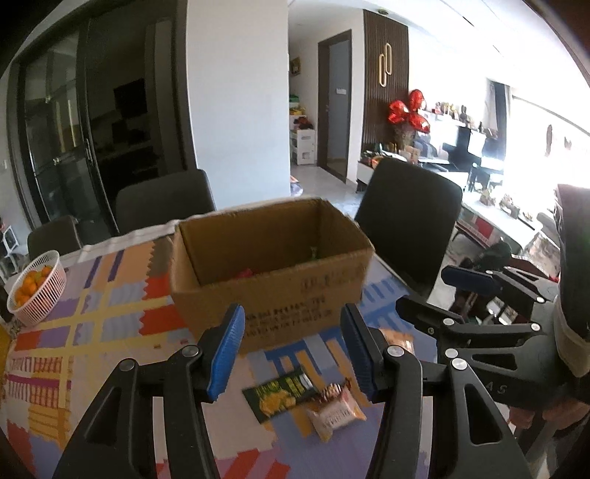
Pixel [353, 275] lies at roughly 26.2 cm from the camera.
Comparing pixel [286, 394] and pixel [432, 146], the smaller distance from the camera belongs to pixel [286, 394].
Pixel [180, 125] appears at a camera distance of 104.2 cm.
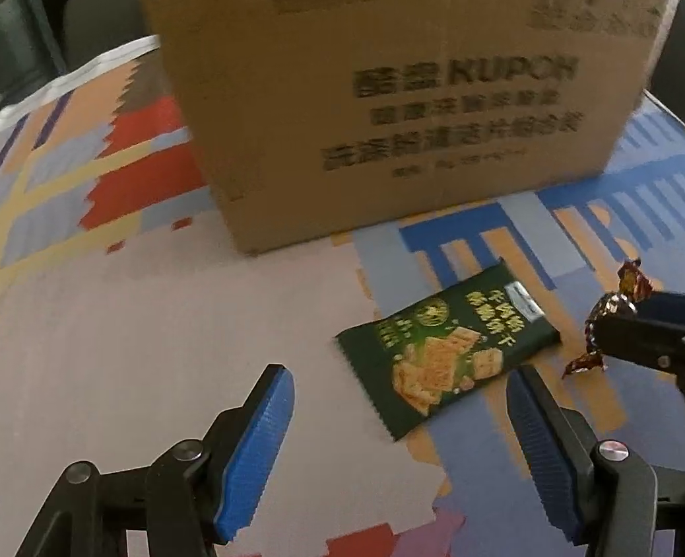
Pixel [546, 400] lies at roughly 8.8 cm from the camera.
Comparing pixel [183, 183] and pixel [545, 411], the smaller distance from the camera belongs to pixel [545, 411].
Pixel [437, 303] appears at a camera distance of 17.5 cm.
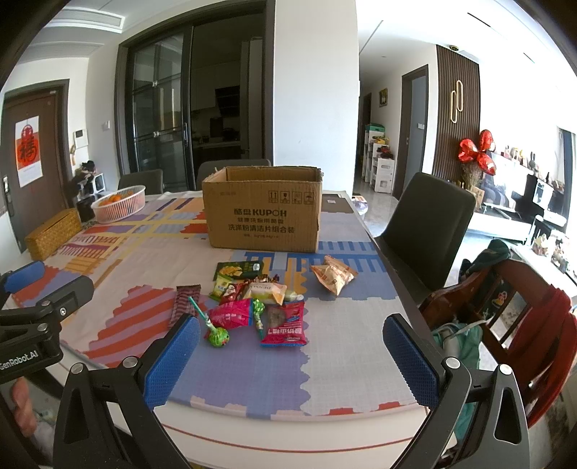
Pixel [178, 99] lies at roughly 138.3 cm from the camera.
Comparing pixel [170, 83] and pixel [378, 188], the smaller distance from the camera belongs to pixel [170, 83].
Pixel [405, 257] appears at a camera distance of 81.2 cm.
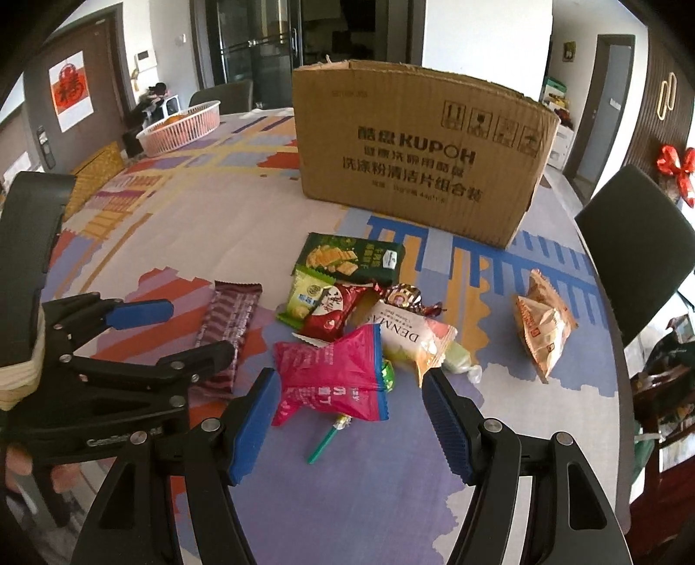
Pixel [283, 523] lies at roughly 10.8 cm from the camera.
Comparing pixel [348, 84] and pixel [235, 413], the smaller distance from the camera belongs to pixel [235, 413].
Pixel [476, 157] appears at a camera distance of 17.9 cm.
